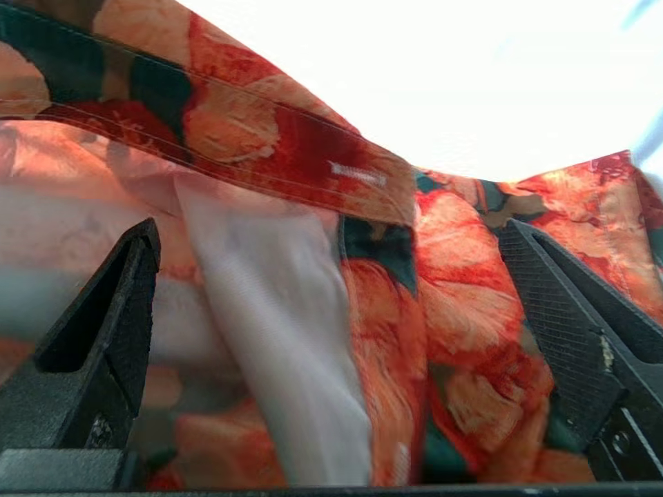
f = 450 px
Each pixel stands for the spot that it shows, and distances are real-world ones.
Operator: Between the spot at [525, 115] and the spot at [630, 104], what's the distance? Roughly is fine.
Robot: I'd say 0.06 m.
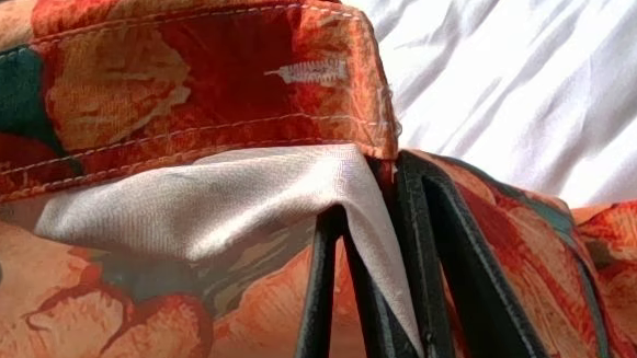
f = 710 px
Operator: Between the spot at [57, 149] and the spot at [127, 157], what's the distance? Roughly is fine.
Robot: I'd say 0.02 m.
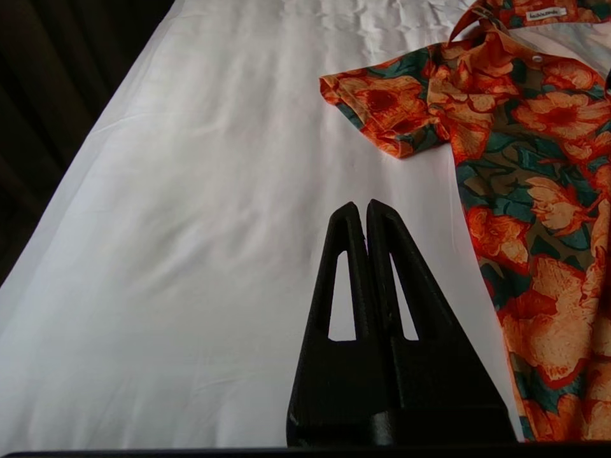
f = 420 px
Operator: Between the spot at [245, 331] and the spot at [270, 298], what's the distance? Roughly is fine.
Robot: I'd say 0.03 m.
